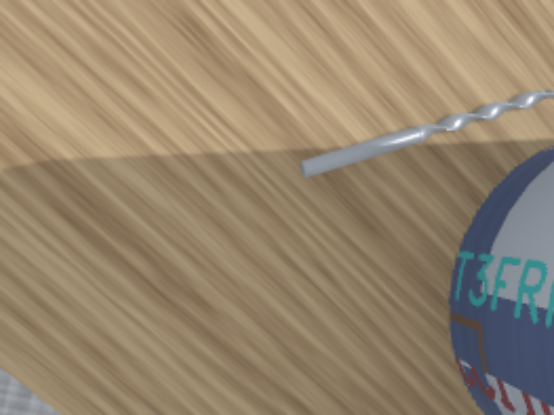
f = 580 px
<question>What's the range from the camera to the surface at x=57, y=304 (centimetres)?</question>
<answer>Depth: 10.1 centimetres.</answer>
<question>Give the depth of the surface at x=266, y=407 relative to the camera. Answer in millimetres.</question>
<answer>Its depth is about 106 millimetres.</answer>
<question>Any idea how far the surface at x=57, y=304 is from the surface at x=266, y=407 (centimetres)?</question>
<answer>Looks like 4.2 centimetres.</answer>
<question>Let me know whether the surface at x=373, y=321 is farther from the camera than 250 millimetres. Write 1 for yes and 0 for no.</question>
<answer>0</answer>
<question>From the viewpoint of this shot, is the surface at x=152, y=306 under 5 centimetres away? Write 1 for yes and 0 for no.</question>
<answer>0</answer>
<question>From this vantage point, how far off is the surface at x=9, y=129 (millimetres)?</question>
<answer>About 100 millimetres from the camera.</answer>
